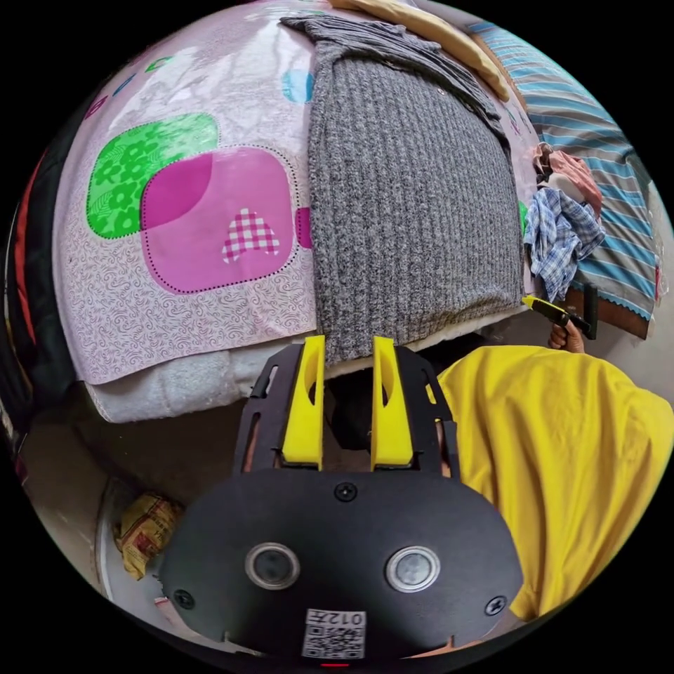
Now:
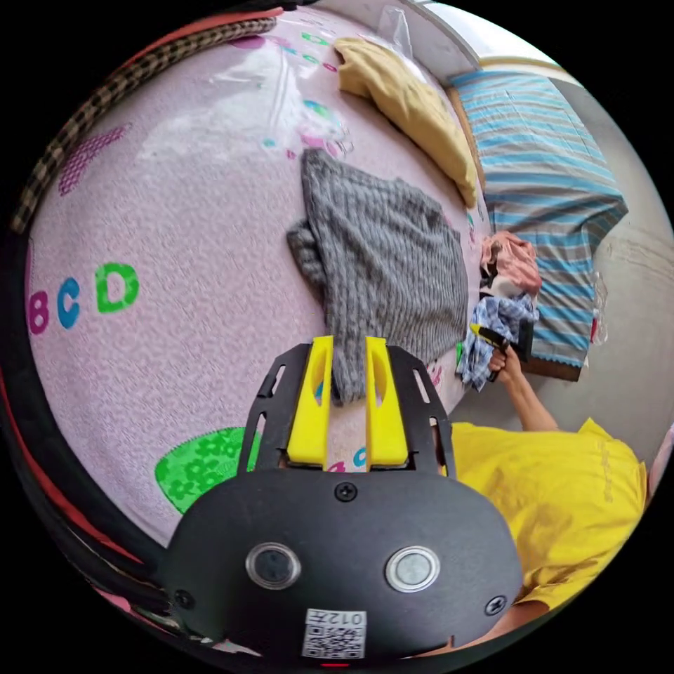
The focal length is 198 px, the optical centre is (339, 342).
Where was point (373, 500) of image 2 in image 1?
on the gripper
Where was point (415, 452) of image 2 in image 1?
on the gripper
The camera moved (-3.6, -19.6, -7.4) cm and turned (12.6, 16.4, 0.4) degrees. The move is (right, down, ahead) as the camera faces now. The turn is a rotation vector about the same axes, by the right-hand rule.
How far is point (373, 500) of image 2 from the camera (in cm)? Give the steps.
In image 1: it moves with the camera, so can't triangulate
Estimated depth ≈ 4.4 cm
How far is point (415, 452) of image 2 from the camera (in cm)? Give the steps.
In image 1: it moves with the camera, so can't triangulate
Estimated depth ≈ 6.2 cm
